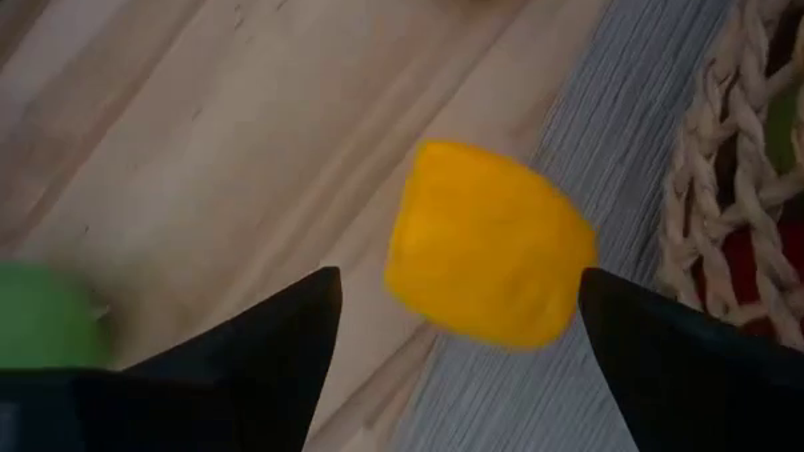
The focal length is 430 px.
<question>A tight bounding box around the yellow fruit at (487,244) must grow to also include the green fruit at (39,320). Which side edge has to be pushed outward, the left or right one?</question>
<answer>left</answer>
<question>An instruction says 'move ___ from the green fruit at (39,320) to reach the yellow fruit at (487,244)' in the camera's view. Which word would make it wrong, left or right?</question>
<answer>left</answer>
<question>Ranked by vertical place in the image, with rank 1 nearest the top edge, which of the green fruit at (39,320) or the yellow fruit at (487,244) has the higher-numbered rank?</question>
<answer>the green fruit</answer>
